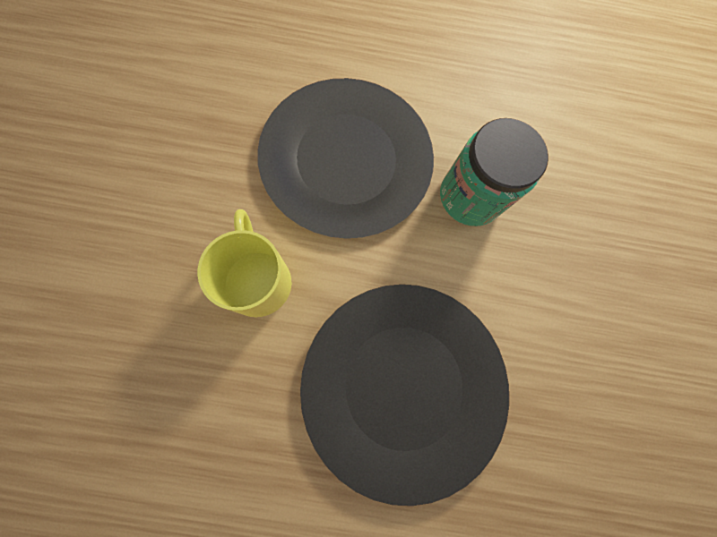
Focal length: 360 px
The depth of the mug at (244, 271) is 44.2 centimetres.
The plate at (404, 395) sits 42.2 centimetres from the camera.
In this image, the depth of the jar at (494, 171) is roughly 36.7 centimetres.
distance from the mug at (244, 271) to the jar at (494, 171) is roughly 31.0 centimetres
